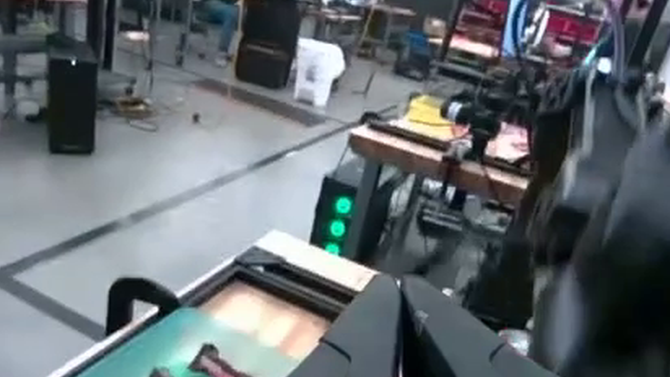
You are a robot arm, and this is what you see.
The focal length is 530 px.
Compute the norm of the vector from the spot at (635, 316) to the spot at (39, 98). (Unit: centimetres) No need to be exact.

approx. 437 cm

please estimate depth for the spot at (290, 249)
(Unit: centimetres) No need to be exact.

approx. 91 cm

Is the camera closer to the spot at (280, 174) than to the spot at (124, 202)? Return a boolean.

false

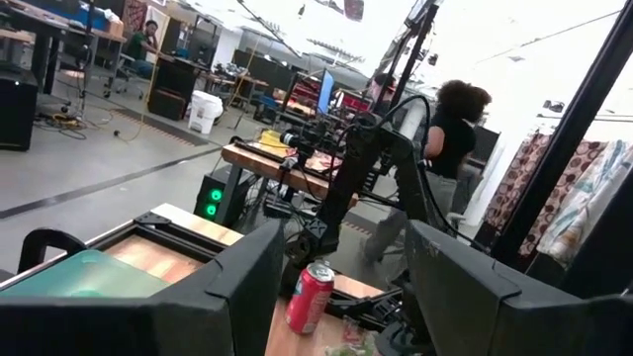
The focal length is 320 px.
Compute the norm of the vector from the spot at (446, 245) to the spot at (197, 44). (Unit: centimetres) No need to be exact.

approx. 594 cm

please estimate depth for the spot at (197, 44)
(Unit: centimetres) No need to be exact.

approx. 520 cm

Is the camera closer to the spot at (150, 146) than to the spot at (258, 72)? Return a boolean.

true

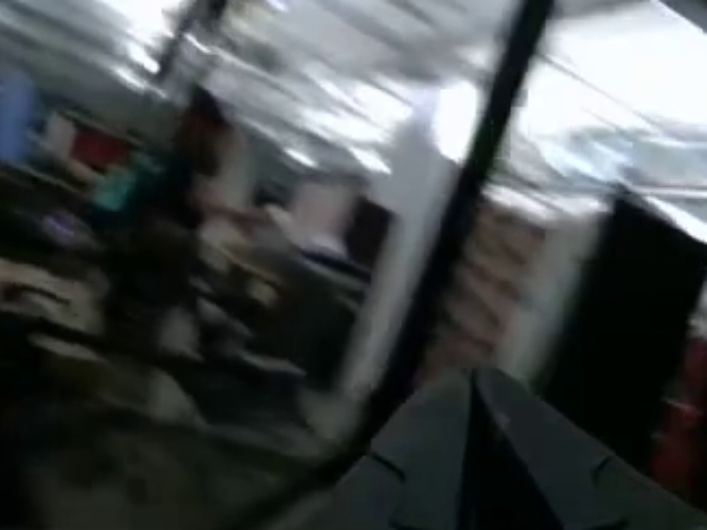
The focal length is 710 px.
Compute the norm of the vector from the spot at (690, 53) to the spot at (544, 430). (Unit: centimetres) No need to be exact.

approx. 387 cm

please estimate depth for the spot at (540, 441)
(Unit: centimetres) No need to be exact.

approx. 8 cm

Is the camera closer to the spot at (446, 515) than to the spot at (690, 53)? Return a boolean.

true

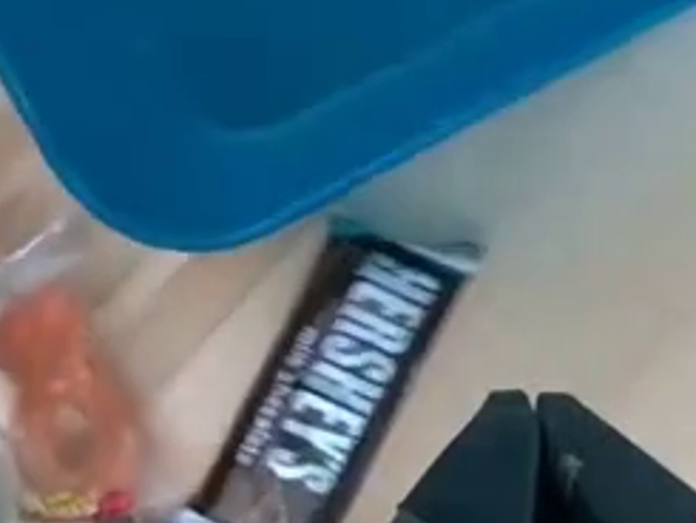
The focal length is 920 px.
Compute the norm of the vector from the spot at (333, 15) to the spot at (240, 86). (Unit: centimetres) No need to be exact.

approx. 2 cm

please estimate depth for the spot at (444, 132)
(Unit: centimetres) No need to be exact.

approx. 13 cm

